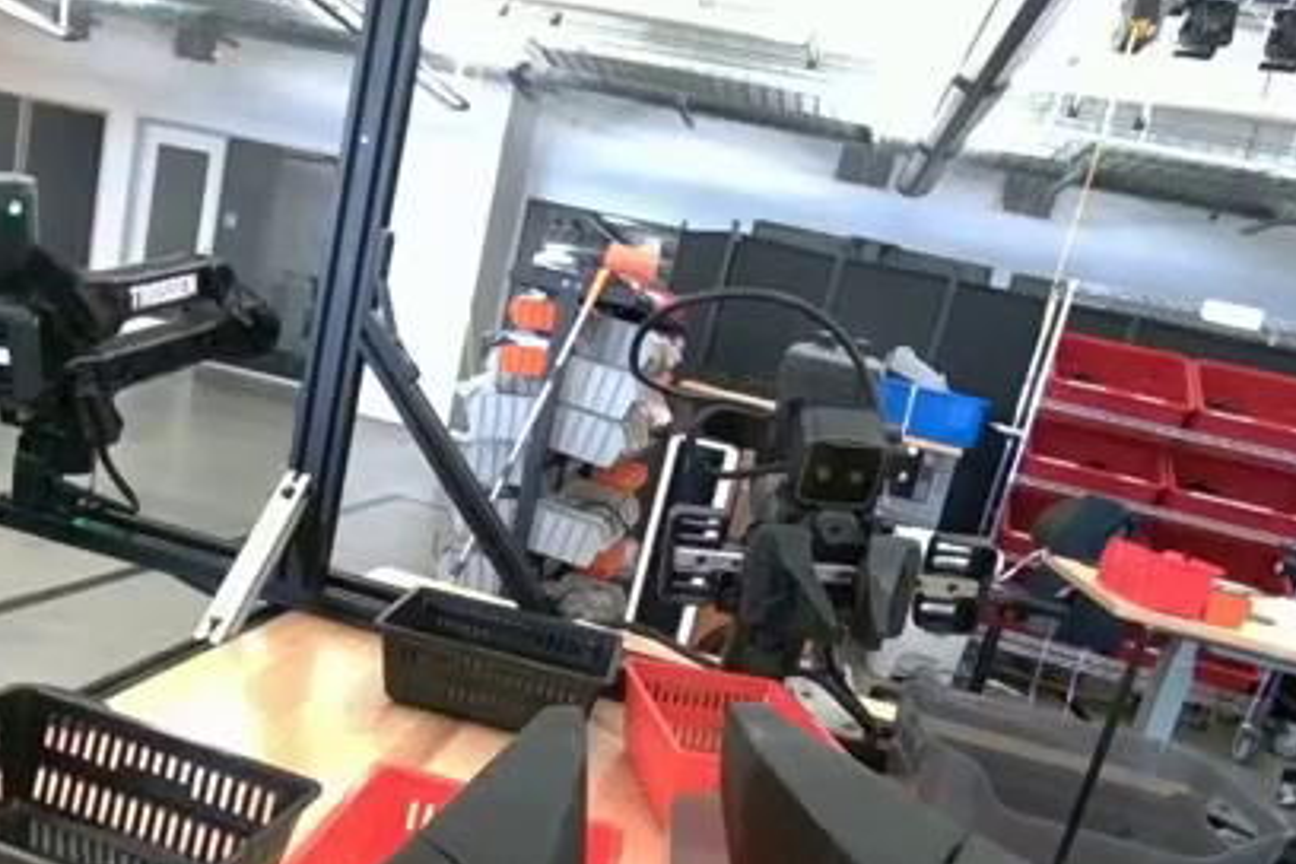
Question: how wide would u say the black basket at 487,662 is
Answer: 5.5 in

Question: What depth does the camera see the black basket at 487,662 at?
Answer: 25.3 in

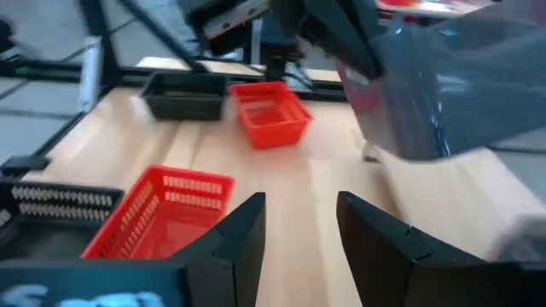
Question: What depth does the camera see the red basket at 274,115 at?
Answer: 22.1 in

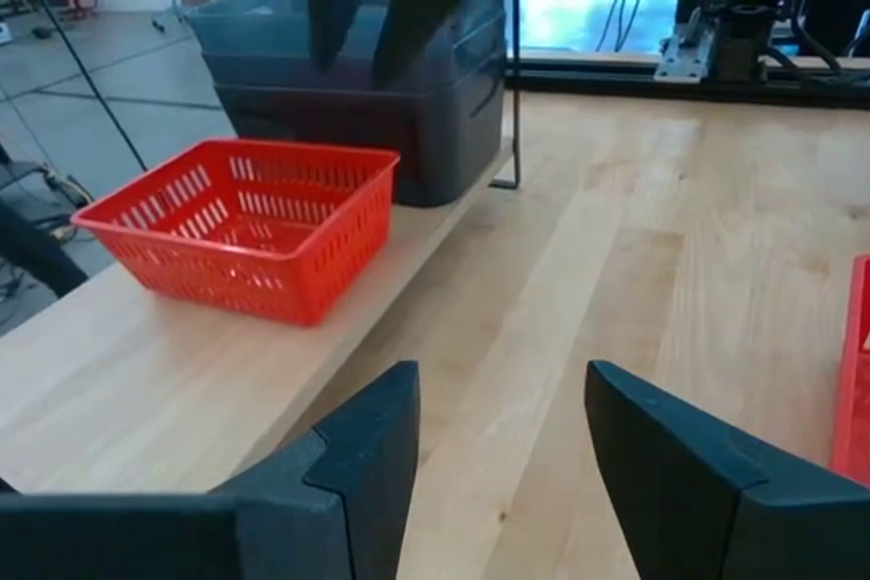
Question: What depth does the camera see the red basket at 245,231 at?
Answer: 14.8 in

